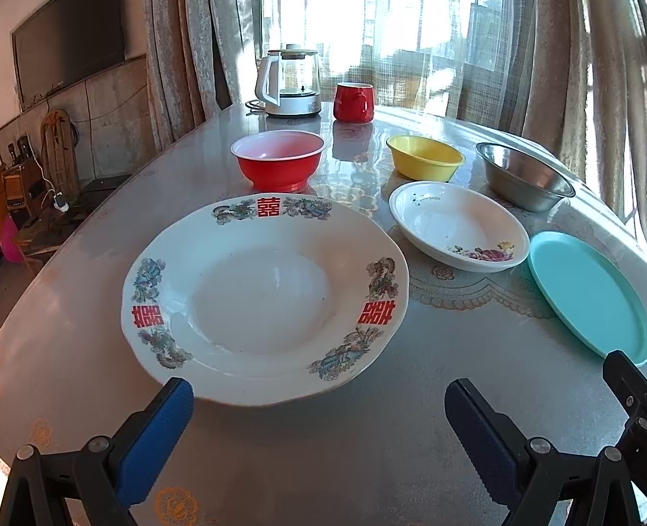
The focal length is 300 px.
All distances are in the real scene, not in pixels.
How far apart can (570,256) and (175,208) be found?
0.48 metres

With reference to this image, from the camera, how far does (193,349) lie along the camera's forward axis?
0.16 meters

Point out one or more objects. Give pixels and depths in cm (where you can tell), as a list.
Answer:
- yellow bowl [424, 157]
- round table [272, 478]: 12.6 cm
- red mug [353, 102]: 57.1 cm
- white floral dish [459, 232]: 29.8 cm
- glass kettle [290, 82]
- steel bowl [523, 181]: 33.0 cm

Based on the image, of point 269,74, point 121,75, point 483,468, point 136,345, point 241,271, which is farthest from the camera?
point 121,75

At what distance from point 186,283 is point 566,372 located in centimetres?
30.8

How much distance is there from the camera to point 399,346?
0.19m

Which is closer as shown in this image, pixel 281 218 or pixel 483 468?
pixel 483 468

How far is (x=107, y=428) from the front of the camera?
13.2cm

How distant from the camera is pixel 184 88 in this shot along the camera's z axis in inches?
38.27

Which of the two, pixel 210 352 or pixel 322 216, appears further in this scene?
pixel 322 216

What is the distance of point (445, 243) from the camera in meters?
0.28

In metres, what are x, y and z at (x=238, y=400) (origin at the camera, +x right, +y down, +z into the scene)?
(-0.039, 0.061, 0.123)

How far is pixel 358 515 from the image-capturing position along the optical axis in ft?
0.36

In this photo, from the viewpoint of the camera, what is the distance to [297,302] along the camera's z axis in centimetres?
21.7

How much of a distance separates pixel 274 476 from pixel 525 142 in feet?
3.31

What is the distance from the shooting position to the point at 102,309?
206 mm

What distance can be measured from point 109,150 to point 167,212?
1425mm

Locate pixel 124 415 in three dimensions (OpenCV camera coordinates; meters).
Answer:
(-0.126, 0.093, 0.142)
